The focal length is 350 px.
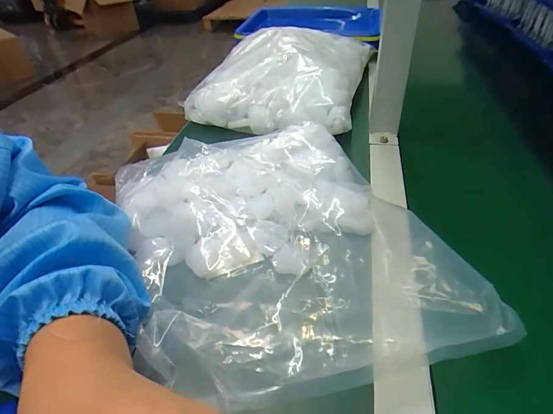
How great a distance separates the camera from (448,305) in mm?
277

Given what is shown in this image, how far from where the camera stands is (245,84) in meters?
0.511

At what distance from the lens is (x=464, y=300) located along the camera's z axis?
0.275 metres

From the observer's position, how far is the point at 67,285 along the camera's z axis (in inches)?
8.45

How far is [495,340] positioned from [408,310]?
6.0 centimetres

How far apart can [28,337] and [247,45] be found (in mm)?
545

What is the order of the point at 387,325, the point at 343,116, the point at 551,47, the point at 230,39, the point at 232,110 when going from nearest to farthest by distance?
1. the point at 387,325
2. the point at 343,116
3. the point at 232,110
4. the point at 551,47
5. the point at 230,39

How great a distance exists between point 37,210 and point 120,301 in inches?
4.63

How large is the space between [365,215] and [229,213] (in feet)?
0.446

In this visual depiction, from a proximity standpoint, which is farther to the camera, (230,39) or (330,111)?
(230,39)

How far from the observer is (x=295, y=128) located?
45.2 centimetres

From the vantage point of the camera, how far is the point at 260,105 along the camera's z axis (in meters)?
0.505

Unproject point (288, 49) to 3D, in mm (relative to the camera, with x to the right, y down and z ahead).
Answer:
(19, -244, 534)

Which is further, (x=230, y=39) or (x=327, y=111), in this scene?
(x=230, y=39)

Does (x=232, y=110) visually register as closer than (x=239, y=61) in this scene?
Yes

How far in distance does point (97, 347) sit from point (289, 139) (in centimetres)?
30.7

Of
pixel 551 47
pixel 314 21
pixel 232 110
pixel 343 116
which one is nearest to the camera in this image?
pixel 343 116

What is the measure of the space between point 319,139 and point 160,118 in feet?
2.939

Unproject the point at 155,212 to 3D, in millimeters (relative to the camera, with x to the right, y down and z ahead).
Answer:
(-130, 6, 370)

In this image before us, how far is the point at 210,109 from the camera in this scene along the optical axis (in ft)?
1.725

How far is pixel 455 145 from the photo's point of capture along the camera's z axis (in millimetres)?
515

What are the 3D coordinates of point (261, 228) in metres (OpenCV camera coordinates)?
(-0.014, 0.020, 0.327)

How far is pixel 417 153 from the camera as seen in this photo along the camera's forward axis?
1.694 ft
